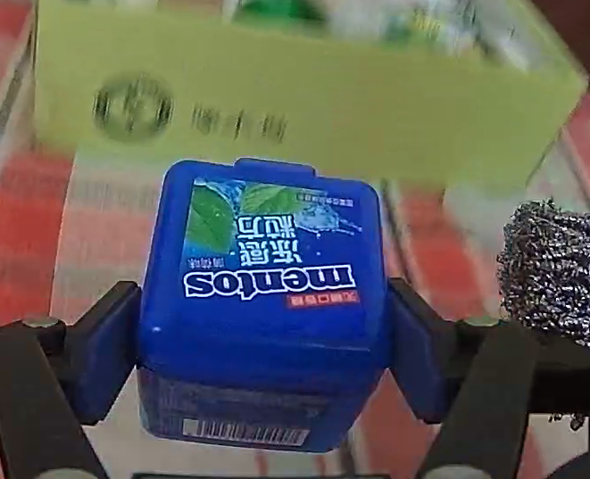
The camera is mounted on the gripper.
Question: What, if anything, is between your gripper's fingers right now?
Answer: A blue mentos container is between my gripper's fingers.

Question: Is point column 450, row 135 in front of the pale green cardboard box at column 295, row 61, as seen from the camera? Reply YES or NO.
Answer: NO

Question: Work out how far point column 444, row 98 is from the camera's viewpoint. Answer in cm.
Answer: 31.1 cm

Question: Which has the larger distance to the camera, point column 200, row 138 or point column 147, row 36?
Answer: point column 200, row 138

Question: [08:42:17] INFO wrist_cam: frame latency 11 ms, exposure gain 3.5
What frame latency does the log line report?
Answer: 11 ms

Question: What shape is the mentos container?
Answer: Roughly a cube with rounded edges

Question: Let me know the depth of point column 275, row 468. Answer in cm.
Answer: 22.7 cm

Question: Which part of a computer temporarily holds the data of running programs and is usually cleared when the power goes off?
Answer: RAM

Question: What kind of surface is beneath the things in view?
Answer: A red and white patterned cloth

